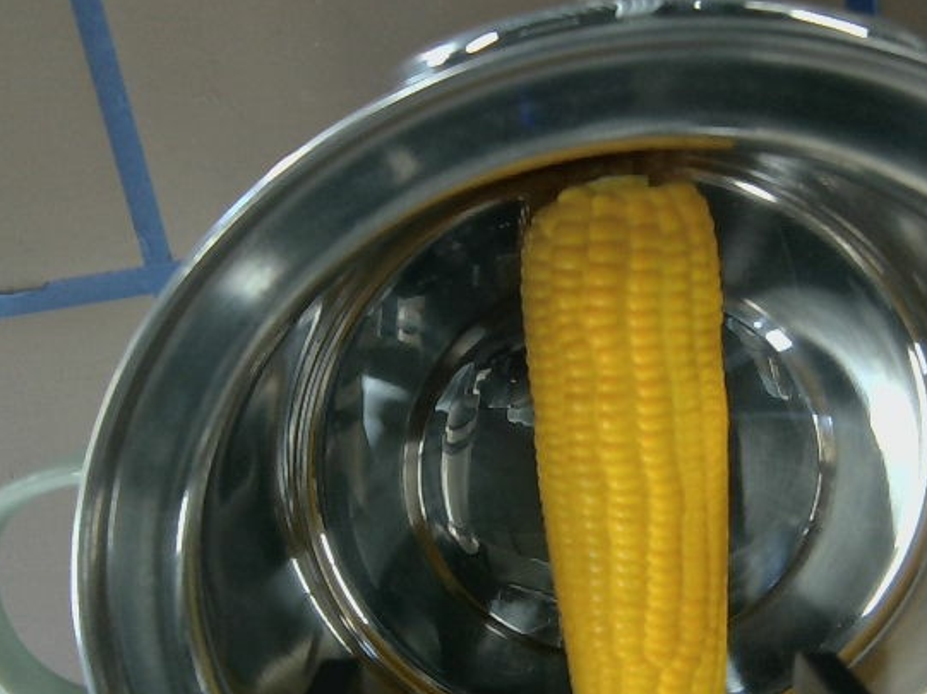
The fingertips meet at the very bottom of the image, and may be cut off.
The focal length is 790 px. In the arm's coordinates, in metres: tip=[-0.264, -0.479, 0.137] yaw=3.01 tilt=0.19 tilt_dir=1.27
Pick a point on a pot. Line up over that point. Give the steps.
Pot: pixel (307, 480)
Where the gripper would land: (565, 572)
Gap right in the image ≈ -0.072 m
Gap up in the image ≈ 0.016 m
Image right, in the arm's axes = (cos(yaw), sin(yaw)) = (cos(3.01), sin(3.01)) = (-0.991, 0.131)
Image up, in the arm's axes = (-sin(yaw), cos(yaw)) = (-0.131, -0.991)
Move = gap right × image right + gap up × image up = -0.072 × (-0.991, 0.131) + 0.016 × (-0.131, -0.991) = (0.069, -0.025) m
New position = tip + move = (-0.264, -0.479) + (0.069, -0.025) = (-0.195, -0.504) m
Length of the move = √(0.069² + (-0.025)²) = 0.073 m
Already lined up (within 0.02 m)? 0.073 ≥ 0.02, so no
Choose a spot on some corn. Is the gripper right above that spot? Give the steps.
Corn: pixel (619, 256)
Where the gripper would land: (565, 572)
Gap right in the image ≈ 0.010 m
Gap up in the image ≈ 0.081 m
Image right, in the arm's axes = (cos(yaw), sin(yaw)) = (cos(3.01), sin(3.01)) = (-0.991, 0.131)
Image up, in the arm's axes = (-sin(yaw), cos(yaw)) = (-0.131, -0.991)
Move = gap right × image right + gap up × image up = 0.010 × (-0.991, 0.131) + 0.081 × (-0.131, -0.991) = (-0.021, -0.079) m
New position = tip + move = (-0.264, -0.479) + (-0.021, -0.079) = (-0.285, -0.558) m
Length of the move = √((-0.021)² + (-0.079)²) = 0.082 m
Lined up (within 0.02 m)? 0.082 ≥ 0.02, so no
